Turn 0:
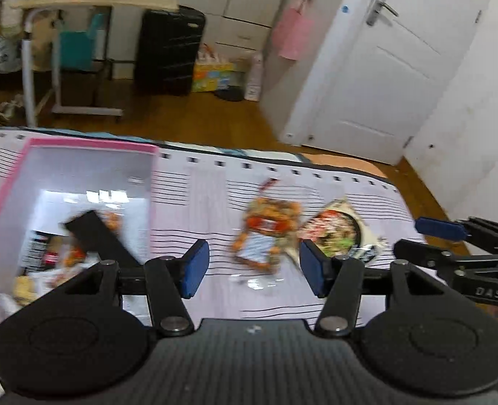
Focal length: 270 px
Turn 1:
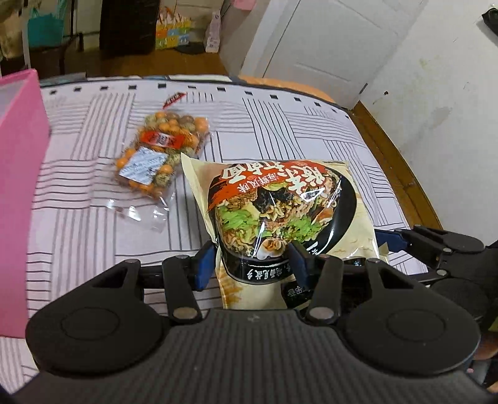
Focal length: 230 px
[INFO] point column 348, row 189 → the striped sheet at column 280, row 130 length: 23.1 cm
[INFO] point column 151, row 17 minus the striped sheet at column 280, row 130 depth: 57.2 cm
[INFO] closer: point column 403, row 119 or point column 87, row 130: point column 87, row 130
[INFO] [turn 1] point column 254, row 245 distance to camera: 13.3 cm
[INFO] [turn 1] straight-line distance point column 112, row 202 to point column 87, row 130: 13.1 cm
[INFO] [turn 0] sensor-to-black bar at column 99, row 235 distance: 29.6 cm
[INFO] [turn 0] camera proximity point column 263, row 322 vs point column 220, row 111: point column 263, row 322
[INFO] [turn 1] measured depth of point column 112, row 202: 21.6 cm
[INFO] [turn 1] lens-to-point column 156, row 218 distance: 22.3 cm
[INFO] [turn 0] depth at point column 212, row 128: 138.7 cm
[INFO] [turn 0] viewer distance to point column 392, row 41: 106.1 cm
